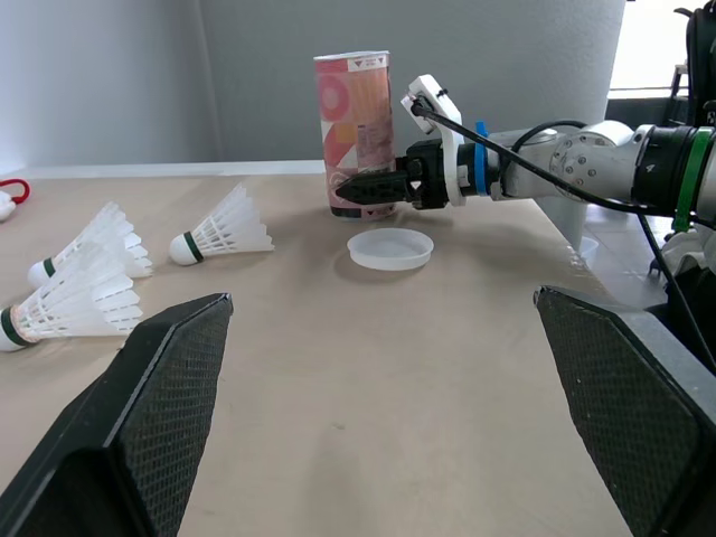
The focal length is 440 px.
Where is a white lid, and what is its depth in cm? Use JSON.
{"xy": [388, 248], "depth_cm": 38.1}
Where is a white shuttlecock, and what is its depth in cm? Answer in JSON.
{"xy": [232, 229], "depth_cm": 37.2}
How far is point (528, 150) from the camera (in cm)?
35.9
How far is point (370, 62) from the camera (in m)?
0.397
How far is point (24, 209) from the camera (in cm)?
53.4
